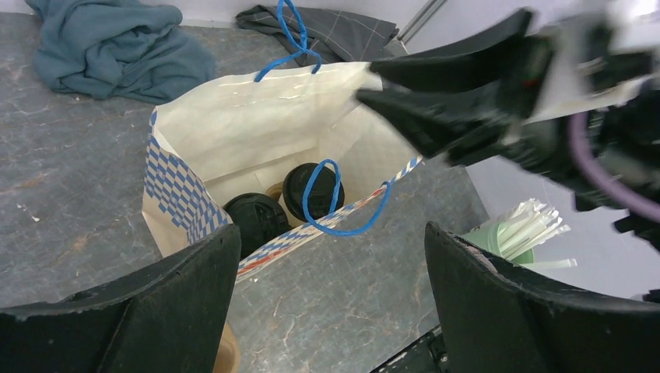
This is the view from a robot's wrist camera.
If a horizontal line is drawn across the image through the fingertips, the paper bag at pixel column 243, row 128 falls above it.
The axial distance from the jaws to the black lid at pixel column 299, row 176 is 0.226 m.
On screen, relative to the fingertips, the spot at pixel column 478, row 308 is lower.
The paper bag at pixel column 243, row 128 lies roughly 0.305 m from the fingertips.
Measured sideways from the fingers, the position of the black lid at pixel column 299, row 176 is 0.046 m to the left.
